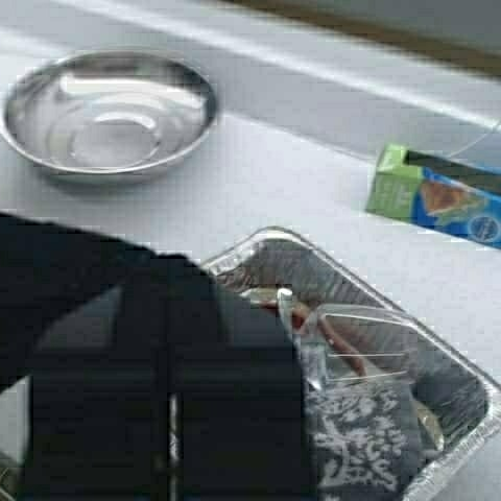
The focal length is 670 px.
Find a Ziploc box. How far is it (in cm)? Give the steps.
Pixel: (436, 193)
Edge pixels: (433, 228), (450, 160)
Apparent span = sqrt((450 - 433)^2 + (228 - 160)^2) = 70 px
Real span ≈ 7.6 cm
Distance = focal length * real span / apparent span = 670 * 7.6 / 70 = 72.7 cm
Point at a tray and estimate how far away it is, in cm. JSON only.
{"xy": [460, 394], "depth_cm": 56.1}
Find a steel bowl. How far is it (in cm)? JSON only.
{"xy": [110, 115], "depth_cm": 86.8}
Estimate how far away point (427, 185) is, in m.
0.70
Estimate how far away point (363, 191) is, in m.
0.78
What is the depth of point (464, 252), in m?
0.71
